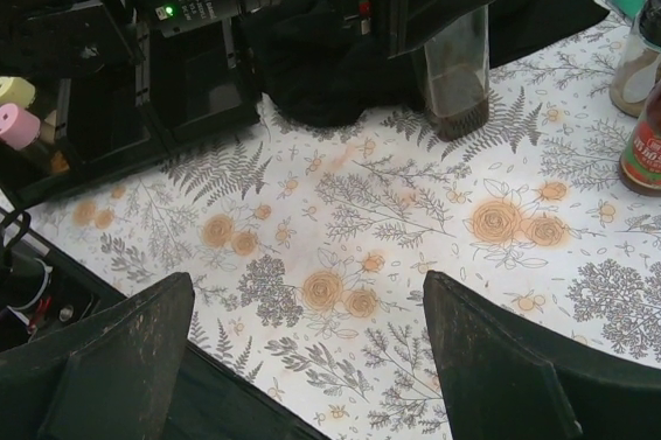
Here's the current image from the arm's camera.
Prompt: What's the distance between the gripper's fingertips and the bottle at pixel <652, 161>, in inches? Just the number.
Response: 12.7

